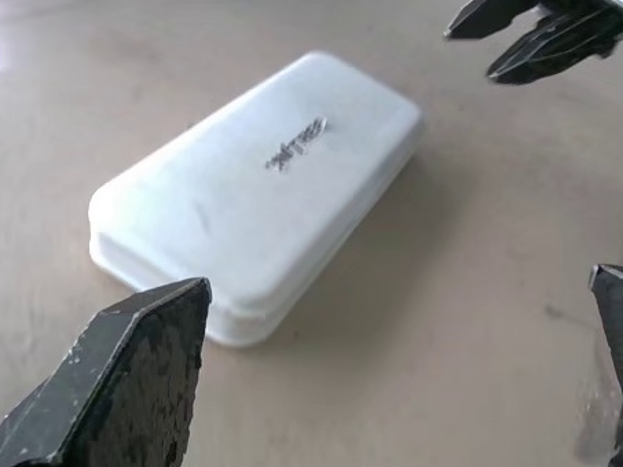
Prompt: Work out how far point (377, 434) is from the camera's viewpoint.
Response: The camera is 195 mm from point (377, 434).

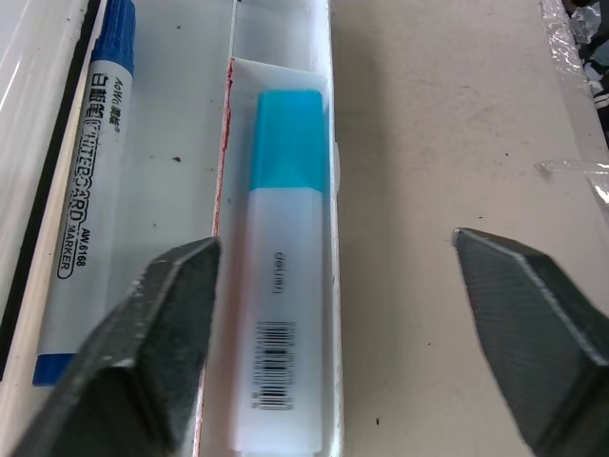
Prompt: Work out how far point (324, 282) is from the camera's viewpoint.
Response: The camera is 113 mm from point (324, 282).

